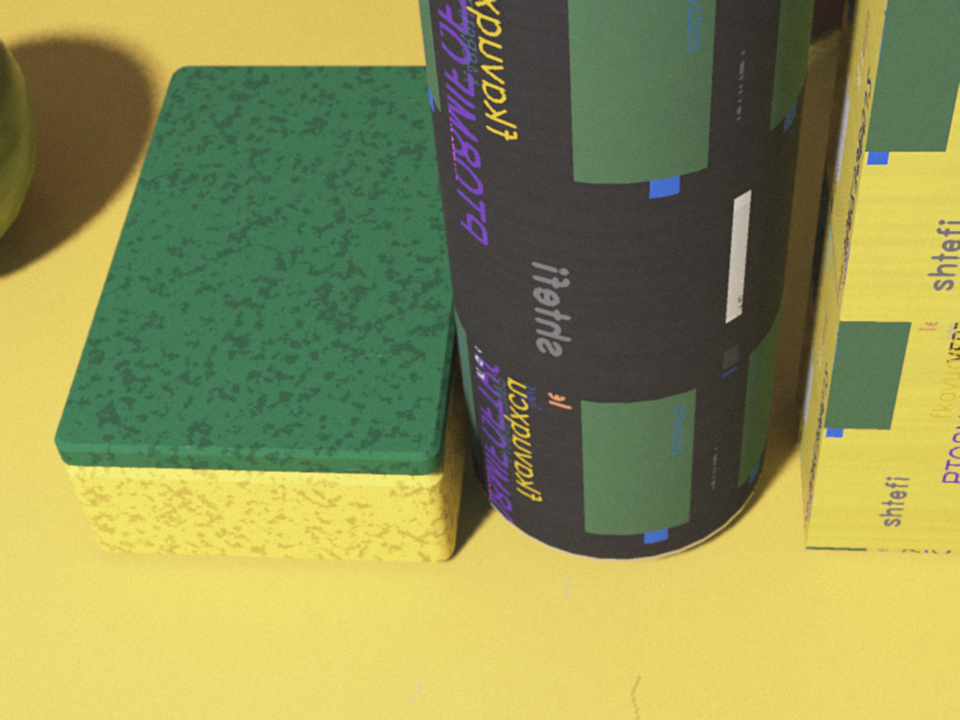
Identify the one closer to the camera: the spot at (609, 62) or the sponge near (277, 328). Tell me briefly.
The spot at (609, 62) is in front.
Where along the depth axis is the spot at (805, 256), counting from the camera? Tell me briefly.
Maybe 325 mm.
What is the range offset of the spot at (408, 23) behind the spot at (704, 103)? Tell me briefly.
It's 182 mm deeper.
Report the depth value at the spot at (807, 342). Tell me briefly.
The depth is 281 mm.
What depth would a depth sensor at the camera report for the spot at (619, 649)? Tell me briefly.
269 mm from the camera.
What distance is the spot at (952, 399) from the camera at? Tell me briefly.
About 245 mm.
